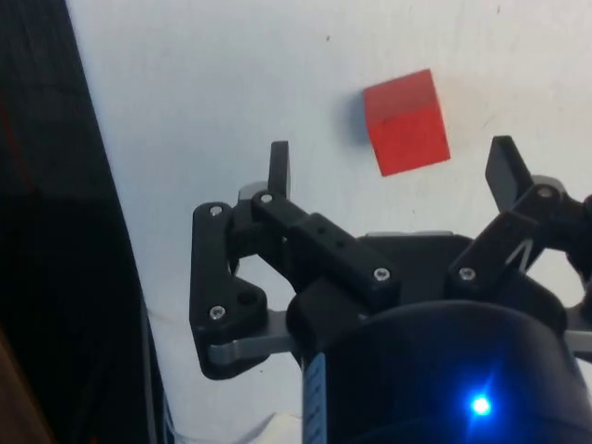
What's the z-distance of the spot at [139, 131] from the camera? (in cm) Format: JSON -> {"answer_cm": 46.1}
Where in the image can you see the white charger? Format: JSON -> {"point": null}
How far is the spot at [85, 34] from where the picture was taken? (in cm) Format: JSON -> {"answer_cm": 41.3}
